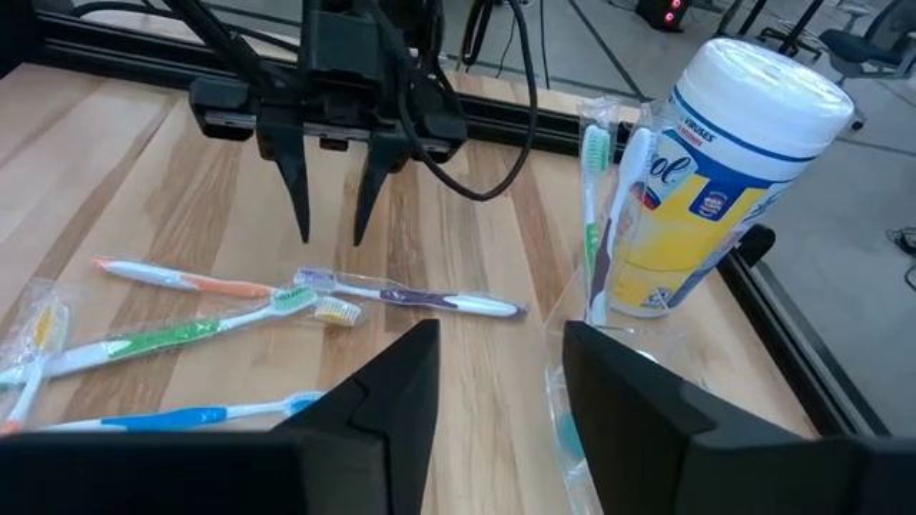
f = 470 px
Operator: If you stuck a marker halfway between the white toothbrush at (634, 162) and the purple-handled toothbrush at (317, 278), which side of the marker would the purple-handled toothbrush at (317, 278) be on, left or right?
Robot: left
Operator: If the white toothbrush at (634, 162) slid a bit rightward in the camera's view, would the room between it and the gripper become smaller or larger?
Robot: larger
